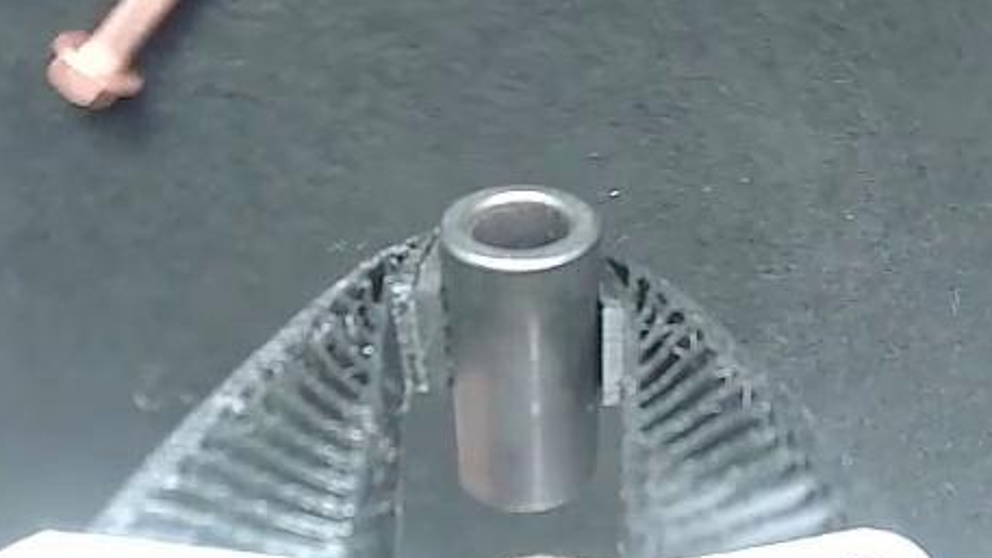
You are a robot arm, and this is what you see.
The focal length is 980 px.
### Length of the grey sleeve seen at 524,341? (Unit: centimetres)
Approx. 5 centimeters

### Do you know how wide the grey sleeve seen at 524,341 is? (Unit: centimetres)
Approx. 2 centimeters

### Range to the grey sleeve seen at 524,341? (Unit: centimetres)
Approx. 12 centimeters

